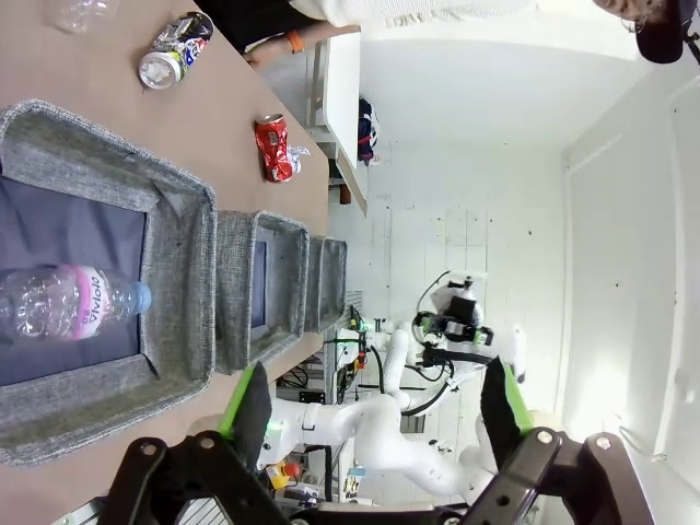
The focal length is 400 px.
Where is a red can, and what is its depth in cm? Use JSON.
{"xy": [270, 128], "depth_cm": 67.2}
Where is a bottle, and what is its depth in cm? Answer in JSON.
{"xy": [63, 303], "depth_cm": 23.1}
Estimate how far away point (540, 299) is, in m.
3.259
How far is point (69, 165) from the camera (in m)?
0.270
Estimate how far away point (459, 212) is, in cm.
339.4
